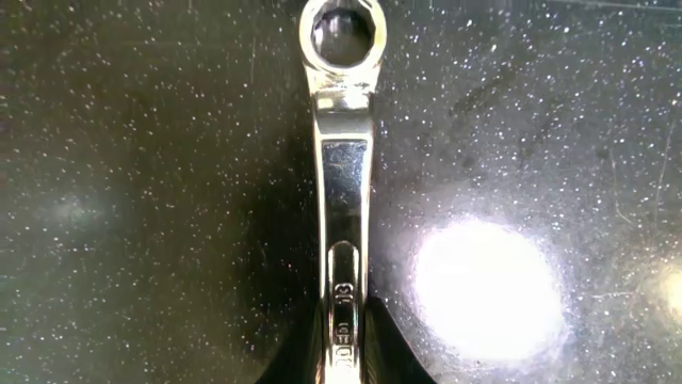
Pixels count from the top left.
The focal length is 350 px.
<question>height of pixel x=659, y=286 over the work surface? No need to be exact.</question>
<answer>Around 0 centimeters</answer>
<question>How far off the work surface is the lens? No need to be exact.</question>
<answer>Around 10 centimeters</answer>
